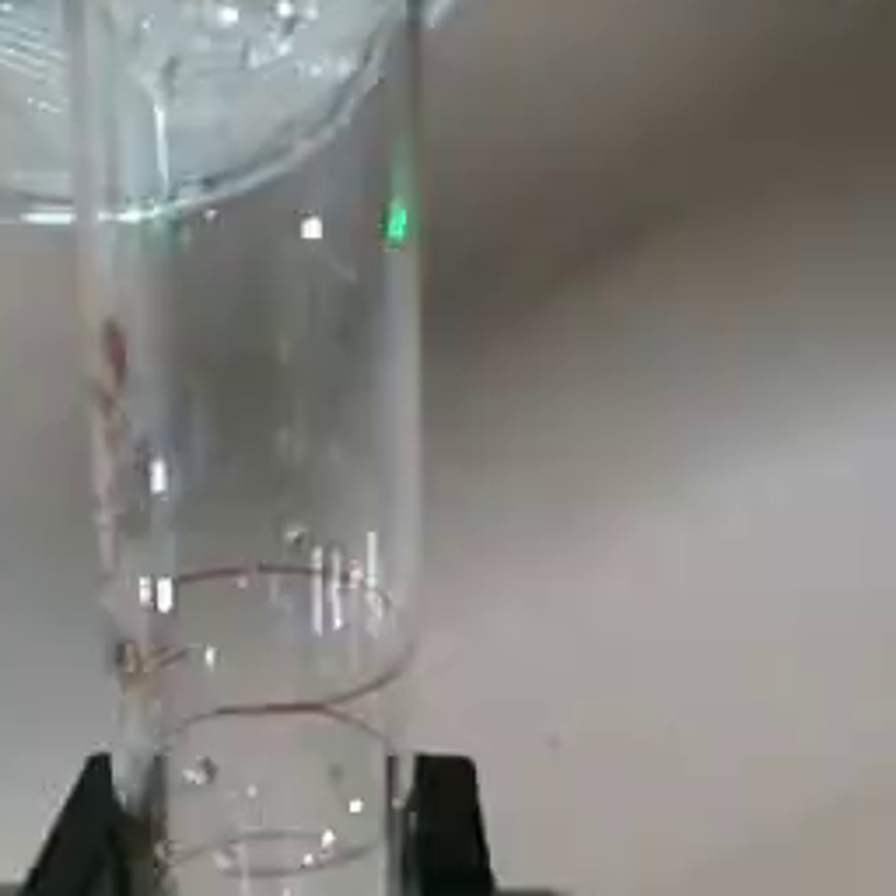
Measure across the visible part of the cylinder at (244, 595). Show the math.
Actual span ≈ 3.0 cm
Opposite edges: (107, 598), (415, 593)
Apparent span = √((415 - 107)² + (598 - 593)²) = 308 px
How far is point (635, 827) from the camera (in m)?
0.505
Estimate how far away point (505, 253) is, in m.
0.412
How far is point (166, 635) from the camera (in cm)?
12.9
